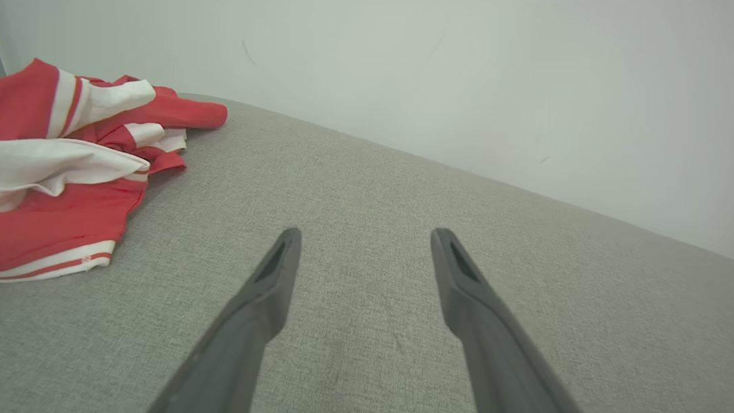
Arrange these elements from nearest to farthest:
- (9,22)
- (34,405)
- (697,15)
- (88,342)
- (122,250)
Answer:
1. (34,405)
2. (88,342)
3. (122,250)
4. (697,15)
5. (9,22)

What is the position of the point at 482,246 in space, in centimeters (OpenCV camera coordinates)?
(10.4, 3.6, 30.5)

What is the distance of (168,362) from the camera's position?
0.569ft

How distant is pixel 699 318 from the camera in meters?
0.319

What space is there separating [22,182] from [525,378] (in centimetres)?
27.0

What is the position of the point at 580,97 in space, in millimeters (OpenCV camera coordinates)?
(348, -178, 541)

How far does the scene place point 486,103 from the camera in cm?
56.3

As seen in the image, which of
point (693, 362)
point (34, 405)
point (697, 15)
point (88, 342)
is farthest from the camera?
point (697, 15)

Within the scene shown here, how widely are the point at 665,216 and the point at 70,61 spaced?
1186 millimetres

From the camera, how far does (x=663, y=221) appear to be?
65.2 cm

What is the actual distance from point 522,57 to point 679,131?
1.009ft

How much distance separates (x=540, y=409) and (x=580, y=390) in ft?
0.710

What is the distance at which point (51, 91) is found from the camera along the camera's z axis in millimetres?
191

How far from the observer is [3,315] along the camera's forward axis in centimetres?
16.9

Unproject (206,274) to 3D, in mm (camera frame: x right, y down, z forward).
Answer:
(-104, 44, 214)

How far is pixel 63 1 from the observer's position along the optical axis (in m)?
0.536

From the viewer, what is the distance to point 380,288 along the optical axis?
23.8 cm

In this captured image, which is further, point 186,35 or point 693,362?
point 186,35

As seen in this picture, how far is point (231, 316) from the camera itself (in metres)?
0.071

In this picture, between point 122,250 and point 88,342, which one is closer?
point 88,342

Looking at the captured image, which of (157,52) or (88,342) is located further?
(157,52)

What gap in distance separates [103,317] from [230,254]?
78 mm

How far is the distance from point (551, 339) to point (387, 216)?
15.8 centimetres
